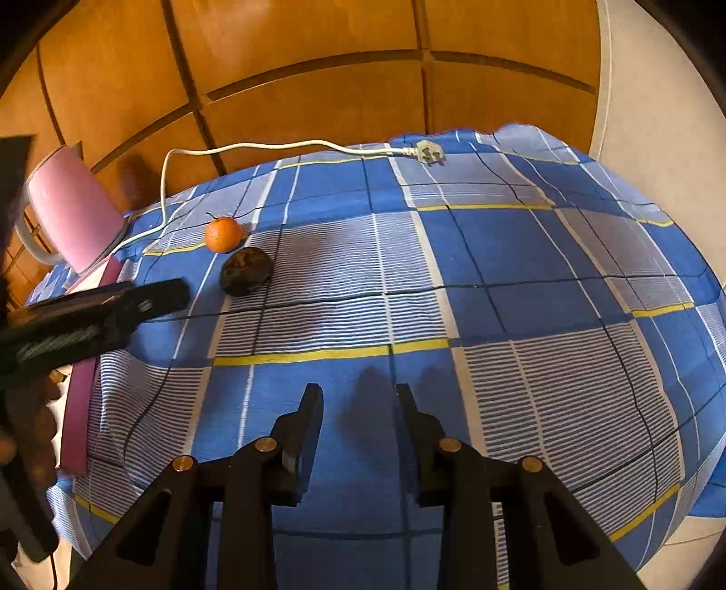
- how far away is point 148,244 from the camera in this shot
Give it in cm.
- It's 30.5 centimetres away.
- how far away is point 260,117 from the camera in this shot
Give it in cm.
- It's 35.6 centimetres away.
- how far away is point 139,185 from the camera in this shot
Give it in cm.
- It's 40.2 centimetres away.
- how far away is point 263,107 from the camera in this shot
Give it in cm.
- It's 34.3 centimetres away.
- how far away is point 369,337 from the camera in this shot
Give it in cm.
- It's 17.9 centimetres away.
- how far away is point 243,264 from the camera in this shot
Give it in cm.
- It's 21.1 centimetres away.
